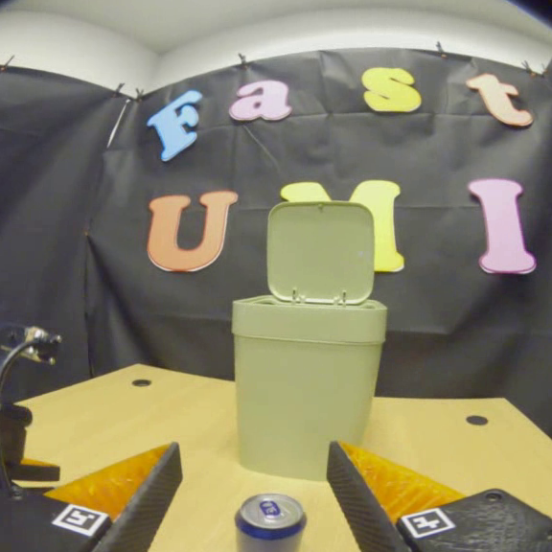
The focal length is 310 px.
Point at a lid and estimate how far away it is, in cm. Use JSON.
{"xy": [318, 234], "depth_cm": 52.0}
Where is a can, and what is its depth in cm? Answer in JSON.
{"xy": [259, 536], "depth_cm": 18.9}
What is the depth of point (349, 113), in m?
0.75
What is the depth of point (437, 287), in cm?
70.5
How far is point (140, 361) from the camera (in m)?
1.05
